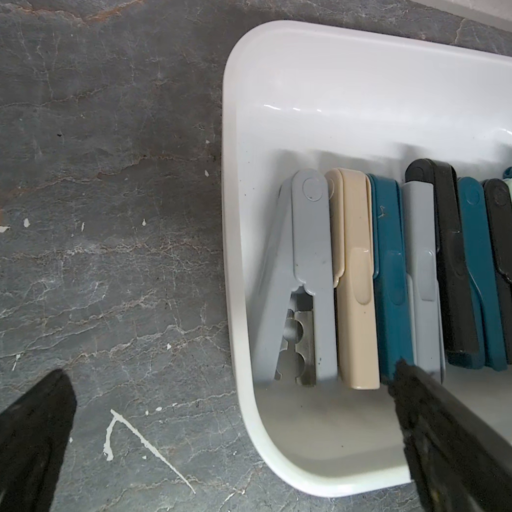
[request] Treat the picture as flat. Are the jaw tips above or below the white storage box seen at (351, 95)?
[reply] below
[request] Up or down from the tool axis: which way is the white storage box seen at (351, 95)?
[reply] up
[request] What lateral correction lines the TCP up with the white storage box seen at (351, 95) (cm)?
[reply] 9.6 centimetres right
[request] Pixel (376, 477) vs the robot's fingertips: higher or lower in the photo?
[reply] lower
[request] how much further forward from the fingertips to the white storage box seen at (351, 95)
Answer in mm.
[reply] about 221 millimetres
